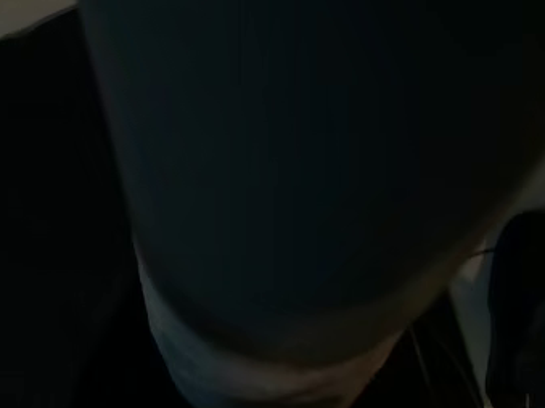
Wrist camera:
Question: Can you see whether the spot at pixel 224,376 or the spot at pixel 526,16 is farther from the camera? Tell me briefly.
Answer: It's the spot at pixel 224,376.

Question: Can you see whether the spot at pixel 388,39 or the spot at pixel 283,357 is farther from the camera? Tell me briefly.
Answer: It's the spot at pixel 283,357.

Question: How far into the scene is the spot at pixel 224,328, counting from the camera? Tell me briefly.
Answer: Looks like 62 mm.

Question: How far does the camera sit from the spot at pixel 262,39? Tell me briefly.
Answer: 44 mm from the camera.

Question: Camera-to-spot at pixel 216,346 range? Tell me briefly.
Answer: The spot at pixel 216,346 sits about 62 mm away.

